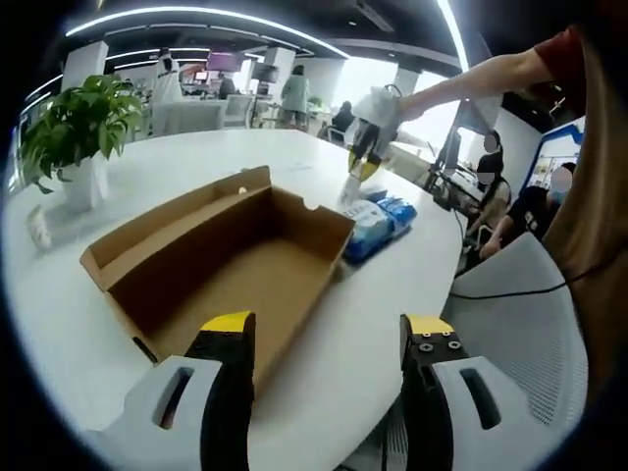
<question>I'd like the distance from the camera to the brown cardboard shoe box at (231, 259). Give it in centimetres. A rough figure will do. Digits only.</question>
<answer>29</answer>
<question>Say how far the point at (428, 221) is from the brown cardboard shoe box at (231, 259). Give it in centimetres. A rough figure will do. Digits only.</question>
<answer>59</answer>
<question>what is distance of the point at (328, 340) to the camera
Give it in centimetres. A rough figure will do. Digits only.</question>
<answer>23</answer>
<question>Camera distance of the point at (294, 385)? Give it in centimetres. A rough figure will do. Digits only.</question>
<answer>17</answer>
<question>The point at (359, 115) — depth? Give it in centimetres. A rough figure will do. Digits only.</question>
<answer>33</answer>
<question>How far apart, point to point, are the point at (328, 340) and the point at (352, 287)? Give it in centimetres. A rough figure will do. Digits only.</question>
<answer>10</answer>
